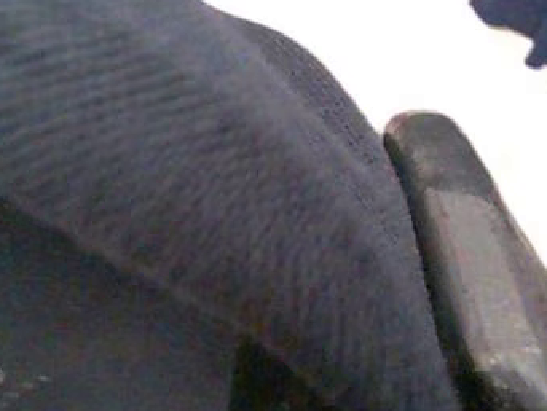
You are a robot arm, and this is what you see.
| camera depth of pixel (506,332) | 58 millimeters |
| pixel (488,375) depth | 58 millimeters |
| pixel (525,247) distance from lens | 66 millimeters |
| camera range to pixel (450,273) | 62 millimeters |
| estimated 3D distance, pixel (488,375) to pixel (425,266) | 12 millimeters |
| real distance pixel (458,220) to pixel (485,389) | 17 millimeters |
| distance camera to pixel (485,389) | 57 millimeters |
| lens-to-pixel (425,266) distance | 64 millimeters |
